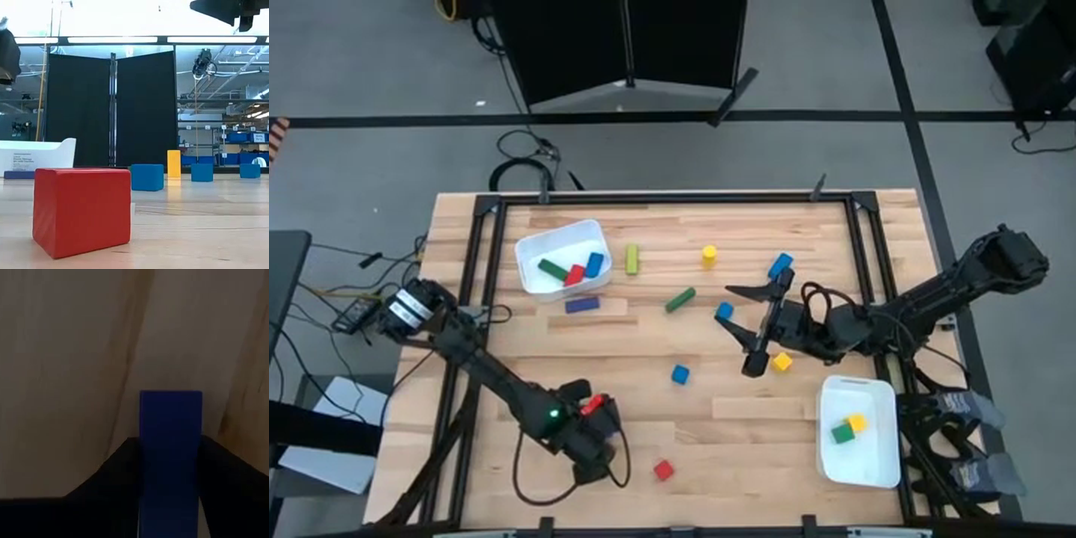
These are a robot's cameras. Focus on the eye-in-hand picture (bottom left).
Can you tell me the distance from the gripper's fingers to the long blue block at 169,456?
Close to 0.8 inches.
